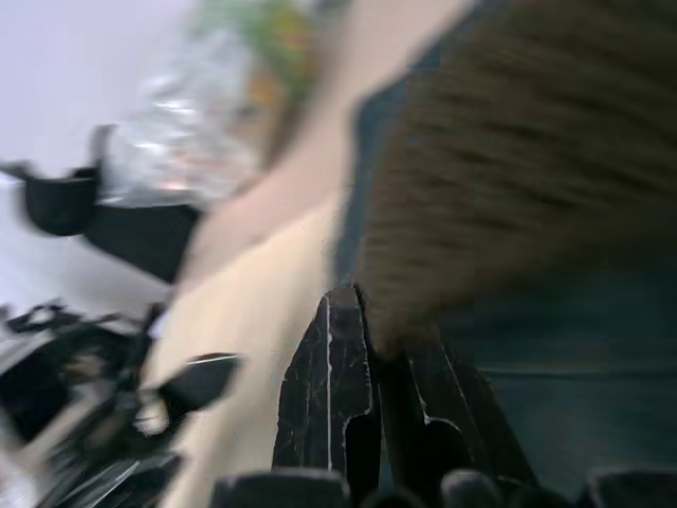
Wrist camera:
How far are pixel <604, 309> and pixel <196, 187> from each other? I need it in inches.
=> I get 21.9 inches.
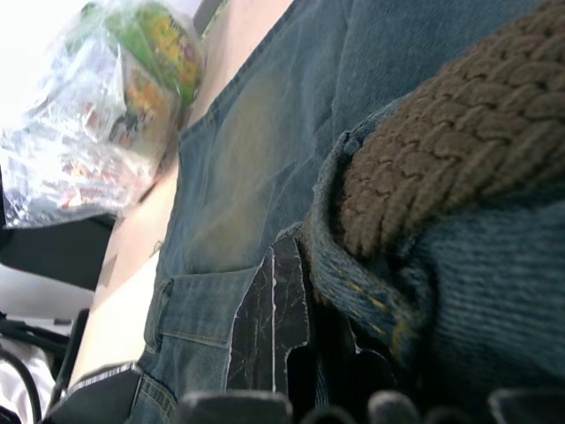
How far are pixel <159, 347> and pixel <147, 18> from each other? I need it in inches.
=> I get 13.8 inches.
